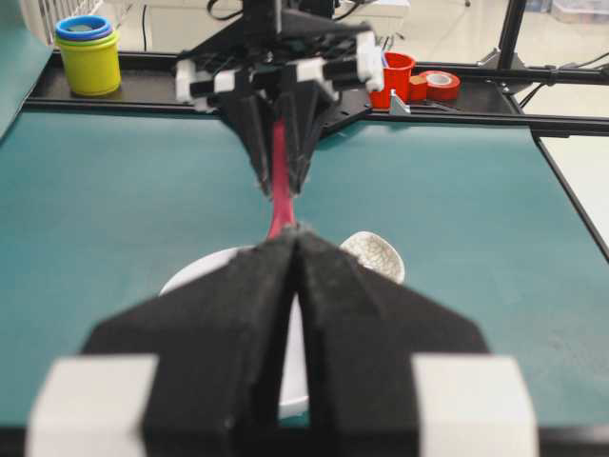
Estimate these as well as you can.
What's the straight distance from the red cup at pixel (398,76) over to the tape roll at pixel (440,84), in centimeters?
Around 7.1 cm.
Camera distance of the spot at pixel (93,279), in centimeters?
Around 52.7 cm.
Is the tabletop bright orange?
No, the tabletop is a dark teal green.
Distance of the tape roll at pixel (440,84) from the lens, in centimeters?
Around 83.6 cm.
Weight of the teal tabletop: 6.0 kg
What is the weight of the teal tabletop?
The teal tabletop weighs 6.0 kg.
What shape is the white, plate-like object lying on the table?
It is round.
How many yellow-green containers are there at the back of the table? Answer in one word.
One
